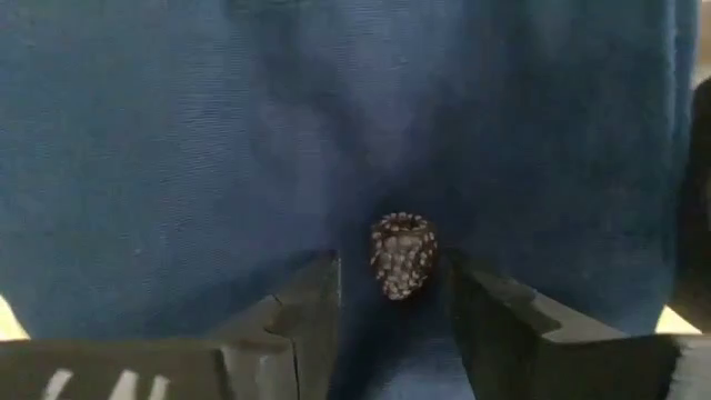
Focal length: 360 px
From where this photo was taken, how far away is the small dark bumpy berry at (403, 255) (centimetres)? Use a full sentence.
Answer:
Along the camera's viewing axis, the small dark bumpy berry at (403, 255) is 10.0 centimetres out.
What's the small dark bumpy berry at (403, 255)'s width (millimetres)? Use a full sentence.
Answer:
A gripper closing on the small dark bumpy berry at (403, 255) needs an opening of about 18 millimetres.
